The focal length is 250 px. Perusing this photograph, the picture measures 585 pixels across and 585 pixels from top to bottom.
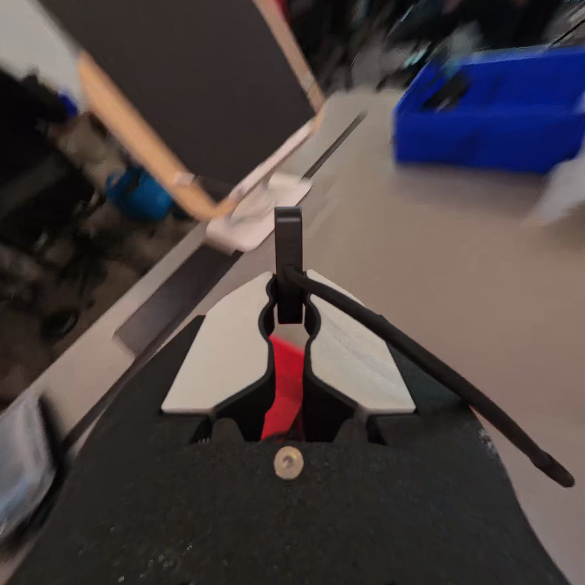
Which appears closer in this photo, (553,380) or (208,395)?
(208,395)

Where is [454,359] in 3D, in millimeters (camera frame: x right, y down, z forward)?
(201, 83, 306)

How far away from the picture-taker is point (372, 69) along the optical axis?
2.52 meters

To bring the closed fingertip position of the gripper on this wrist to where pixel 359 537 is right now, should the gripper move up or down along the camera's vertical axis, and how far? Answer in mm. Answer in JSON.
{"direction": "down", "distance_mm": 50}

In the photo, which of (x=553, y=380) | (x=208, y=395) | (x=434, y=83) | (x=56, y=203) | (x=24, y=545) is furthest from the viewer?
(x=56, y=203)

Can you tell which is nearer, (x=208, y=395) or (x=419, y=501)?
(x=419, y=501)

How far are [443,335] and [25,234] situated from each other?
71.62 inches

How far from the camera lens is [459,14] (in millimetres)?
1503

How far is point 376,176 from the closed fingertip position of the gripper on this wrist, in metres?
0.49

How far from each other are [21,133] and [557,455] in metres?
1.91

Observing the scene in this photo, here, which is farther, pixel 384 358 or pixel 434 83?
pixel 434 83

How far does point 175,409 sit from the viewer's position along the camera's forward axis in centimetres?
6.2

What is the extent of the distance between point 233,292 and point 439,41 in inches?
101.43

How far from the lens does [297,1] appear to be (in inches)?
80.83

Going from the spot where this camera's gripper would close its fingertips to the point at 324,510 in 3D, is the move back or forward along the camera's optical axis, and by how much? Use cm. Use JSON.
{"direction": "back", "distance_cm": 10.0}

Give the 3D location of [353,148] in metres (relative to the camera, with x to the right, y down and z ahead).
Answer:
(0.154, -0.361, 0.614)

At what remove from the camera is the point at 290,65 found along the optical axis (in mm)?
428

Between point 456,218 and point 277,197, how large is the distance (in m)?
0.36

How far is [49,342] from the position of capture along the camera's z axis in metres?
1.51

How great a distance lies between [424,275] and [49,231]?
1.82m

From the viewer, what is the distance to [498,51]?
1.51 meters

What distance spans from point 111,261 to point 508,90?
2.20 metres

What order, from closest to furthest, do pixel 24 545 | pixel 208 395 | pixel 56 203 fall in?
pixel 208 395 → pixel 24 545 → pixel 56 203

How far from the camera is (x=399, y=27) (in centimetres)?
168.9

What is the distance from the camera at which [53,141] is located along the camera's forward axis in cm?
120.2

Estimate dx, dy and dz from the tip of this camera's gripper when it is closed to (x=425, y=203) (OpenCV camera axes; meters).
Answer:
(0.248, -0.156, 0.314)

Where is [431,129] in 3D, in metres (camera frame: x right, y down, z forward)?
(0.255, -0.298, 0.450)
